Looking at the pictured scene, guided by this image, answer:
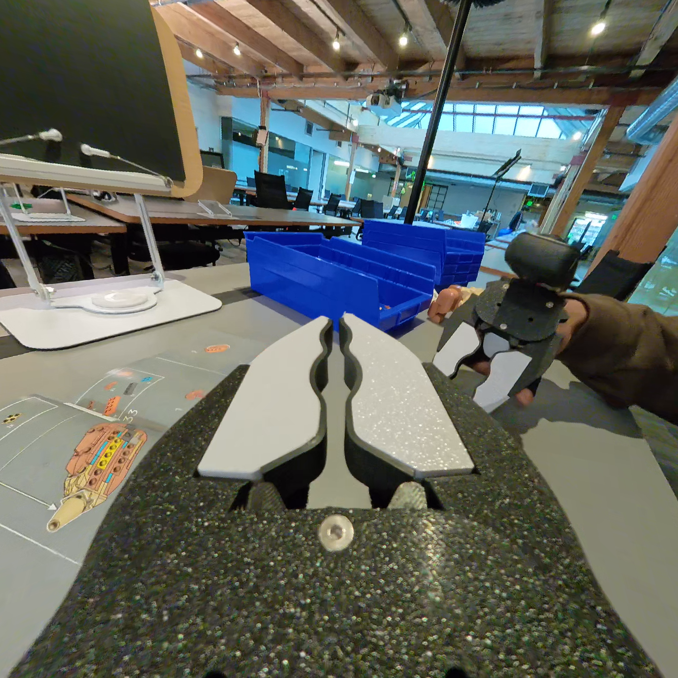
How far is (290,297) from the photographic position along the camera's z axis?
0.485 m

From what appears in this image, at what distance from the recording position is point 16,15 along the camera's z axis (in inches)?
11.42

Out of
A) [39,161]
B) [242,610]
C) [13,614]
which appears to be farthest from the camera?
[39,161]

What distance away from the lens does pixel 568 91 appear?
4.246 meters

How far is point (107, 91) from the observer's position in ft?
1.167

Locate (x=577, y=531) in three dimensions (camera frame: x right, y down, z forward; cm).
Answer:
(17.8, 14.3, 21.2)

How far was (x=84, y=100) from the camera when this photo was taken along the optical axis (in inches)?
13.31

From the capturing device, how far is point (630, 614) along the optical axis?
0.169m

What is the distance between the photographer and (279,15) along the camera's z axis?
4259 mm

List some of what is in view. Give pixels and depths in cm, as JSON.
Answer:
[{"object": "white stand", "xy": [110, 315], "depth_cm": 36.4}, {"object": "instruction sheet", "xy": [91, 440], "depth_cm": 17.1}]

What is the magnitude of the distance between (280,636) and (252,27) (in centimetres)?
742.6

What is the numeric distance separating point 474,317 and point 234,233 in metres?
2.051

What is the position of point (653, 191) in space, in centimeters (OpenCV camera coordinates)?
(133.2, -62.6, 120.4)

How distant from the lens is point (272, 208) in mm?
3117

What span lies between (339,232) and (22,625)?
333.6 cm

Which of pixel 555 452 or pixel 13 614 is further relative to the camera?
pixel 555 452

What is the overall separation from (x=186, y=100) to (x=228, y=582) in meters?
0.616

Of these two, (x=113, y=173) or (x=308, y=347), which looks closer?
(x=308, y=347)
